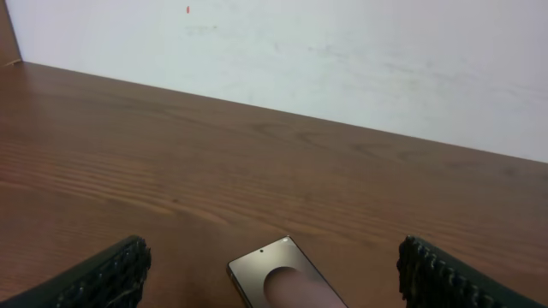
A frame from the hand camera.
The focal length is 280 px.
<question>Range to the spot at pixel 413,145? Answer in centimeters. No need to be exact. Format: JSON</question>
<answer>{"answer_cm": 60}</answer>
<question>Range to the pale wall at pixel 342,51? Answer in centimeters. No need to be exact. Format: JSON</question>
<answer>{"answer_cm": 55}</answer>
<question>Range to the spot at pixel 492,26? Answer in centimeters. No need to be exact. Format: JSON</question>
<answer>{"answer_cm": 52}</answer>
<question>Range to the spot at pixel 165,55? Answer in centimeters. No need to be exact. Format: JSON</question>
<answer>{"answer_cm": 56}</answer>
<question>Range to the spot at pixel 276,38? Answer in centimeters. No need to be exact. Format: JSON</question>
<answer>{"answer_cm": 54}</answer>
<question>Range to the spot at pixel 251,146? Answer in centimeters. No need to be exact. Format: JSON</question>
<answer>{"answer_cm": 47}</answer>
